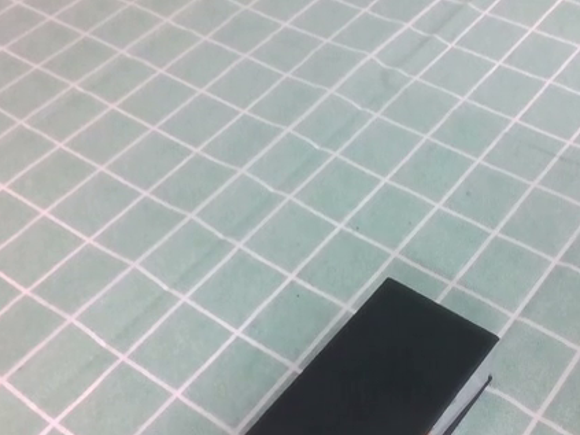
[request] The point at (69,261) is how far from the camera? [mm] Reply in plain English.
[reply] The point at (69,261) sits about 497 millimetres away.
[request] does the point at (167,262) sit closer to the lens than the point at (36,0) does
Answer yes or no.
[reply] yes
[request] Depth estimate for the point at (454,63), please. [mm] Reply in plain English.
[reply] Its depth is about 595 millimetres.
